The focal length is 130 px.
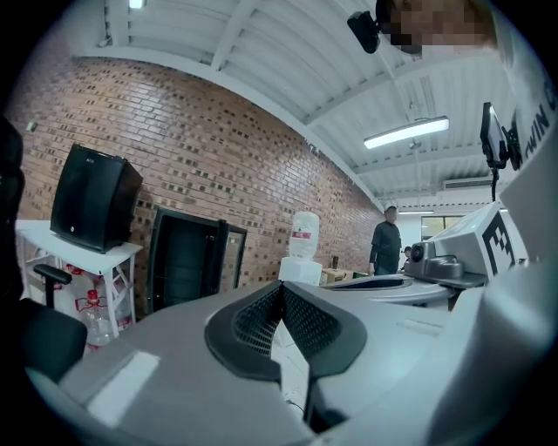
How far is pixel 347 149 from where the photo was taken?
213.9 cm

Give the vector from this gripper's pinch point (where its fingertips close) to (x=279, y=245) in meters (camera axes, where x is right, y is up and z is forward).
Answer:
(-0.019, -0.218, 1.253)

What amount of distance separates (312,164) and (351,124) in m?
0.934

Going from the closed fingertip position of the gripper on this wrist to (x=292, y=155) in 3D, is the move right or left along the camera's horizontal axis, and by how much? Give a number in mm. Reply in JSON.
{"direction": "right", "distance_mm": 135}

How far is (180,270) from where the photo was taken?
2.507 ft

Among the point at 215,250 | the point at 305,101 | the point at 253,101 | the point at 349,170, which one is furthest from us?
the point at 349,170

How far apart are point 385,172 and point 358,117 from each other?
5.536 feet

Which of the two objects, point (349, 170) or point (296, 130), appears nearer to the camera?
point (296, 130)

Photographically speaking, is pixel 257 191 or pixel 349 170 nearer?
pixel 257 191

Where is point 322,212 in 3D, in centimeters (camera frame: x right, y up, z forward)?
(58.2, 9.1, 178.7)

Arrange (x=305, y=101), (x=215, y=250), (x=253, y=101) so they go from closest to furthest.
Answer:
(x=215, y=250) → (x=253, y=101) → (x=305, y=101)

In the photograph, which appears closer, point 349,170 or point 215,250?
point 215,250

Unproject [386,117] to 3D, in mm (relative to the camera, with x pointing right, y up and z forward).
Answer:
(1465, 1417, 1231)

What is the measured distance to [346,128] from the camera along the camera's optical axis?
1.684 metres

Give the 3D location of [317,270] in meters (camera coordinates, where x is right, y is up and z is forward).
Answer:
(0.333, -0.458, 1.107)

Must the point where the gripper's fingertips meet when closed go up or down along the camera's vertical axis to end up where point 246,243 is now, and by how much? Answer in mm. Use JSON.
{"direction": "down", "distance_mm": 164}

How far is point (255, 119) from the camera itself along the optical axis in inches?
46.60

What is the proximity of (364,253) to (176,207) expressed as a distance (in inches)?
140.99

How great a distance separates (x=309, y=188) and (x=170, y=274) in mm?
1673

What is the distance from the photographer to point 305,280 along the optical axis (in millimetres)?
1008

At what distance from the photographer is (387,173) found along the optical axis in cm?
246.0

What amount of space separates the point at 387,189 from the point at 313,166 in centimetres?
293.9

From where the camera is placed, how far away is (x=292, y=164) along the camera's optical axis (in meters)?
1.477

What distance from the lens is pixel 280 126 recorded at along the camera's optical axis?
137.3 cm

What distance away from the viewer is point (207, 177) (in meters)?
0.957

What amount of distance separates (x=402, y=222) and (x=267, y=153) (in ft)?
17.500

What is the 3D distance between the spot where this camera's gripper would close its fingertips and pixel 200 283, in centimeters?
103.9
